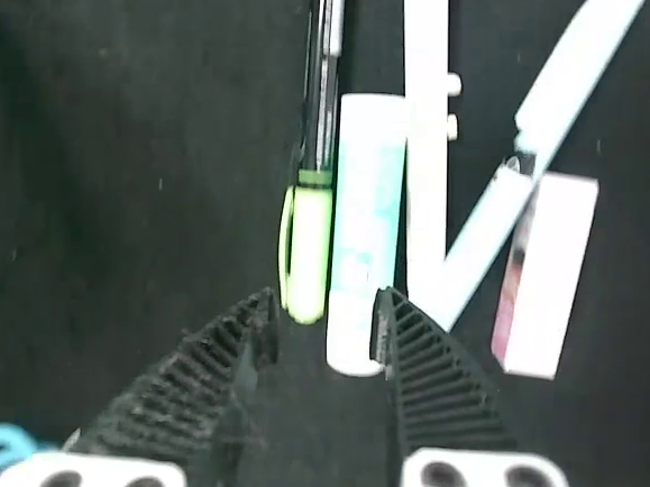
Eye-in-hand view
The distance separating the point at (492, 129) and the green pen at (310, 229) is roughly 65 mm.
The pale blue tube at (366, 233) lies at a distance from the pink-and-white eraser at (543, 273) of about 53 mm.
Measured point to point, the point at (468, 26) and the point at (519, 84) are 23 mm apart.
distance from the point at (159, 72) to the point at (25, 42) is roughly 42 mm
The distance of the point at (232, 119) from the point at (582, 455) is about 166 mm.
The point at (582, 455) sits 179 mm from the camera.
